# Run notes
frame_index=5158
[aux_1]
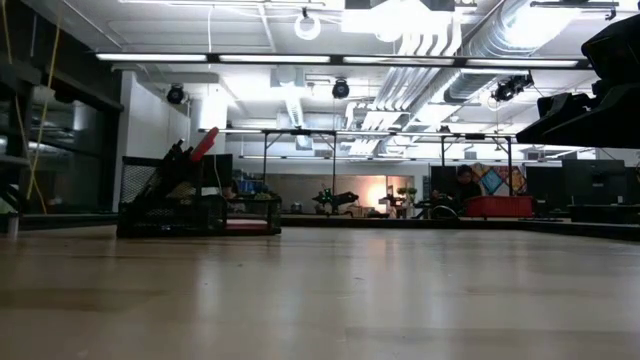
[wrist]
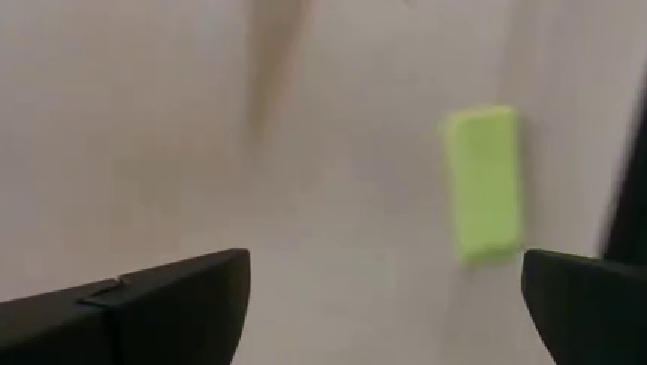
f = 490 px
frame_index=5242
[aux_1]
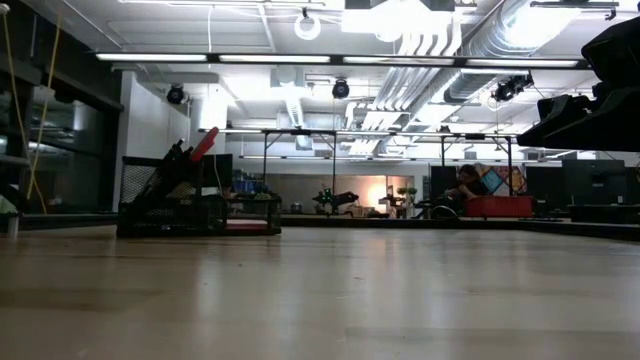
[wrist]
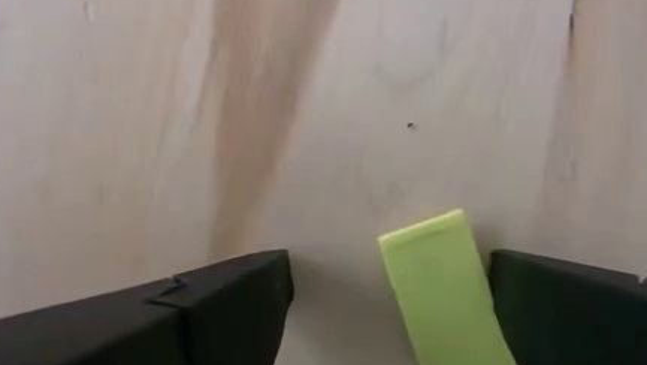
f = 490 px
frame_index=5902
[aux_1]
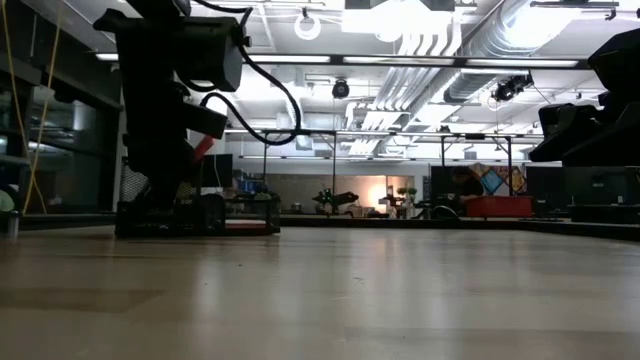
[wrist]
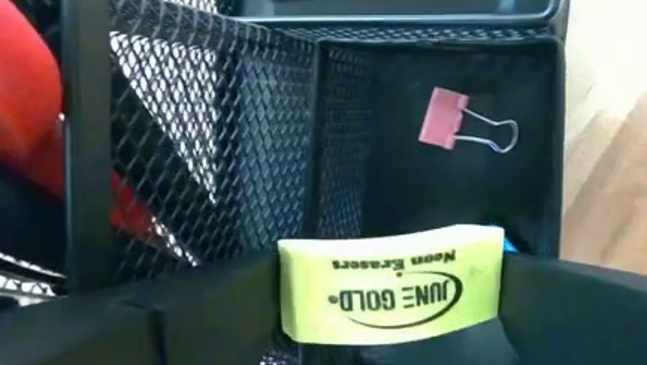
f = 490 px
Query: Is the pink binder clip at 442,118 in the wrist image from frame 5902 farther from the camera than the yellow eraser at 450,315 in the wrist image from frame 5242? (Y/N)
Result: Y
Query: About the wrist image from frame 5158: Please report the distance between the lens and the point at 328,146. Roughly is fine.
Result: approx. 154 mm
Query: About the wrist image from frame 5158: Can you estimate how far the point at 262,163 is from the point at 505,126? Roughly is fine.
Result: approx. 82 mm
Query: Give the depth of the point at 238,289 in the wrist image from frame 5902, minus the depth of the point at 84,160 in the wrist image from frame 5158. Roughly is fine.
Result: -64 mm
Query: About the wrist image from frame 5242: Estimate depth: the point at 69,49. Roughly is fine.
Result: approx. 112 mm
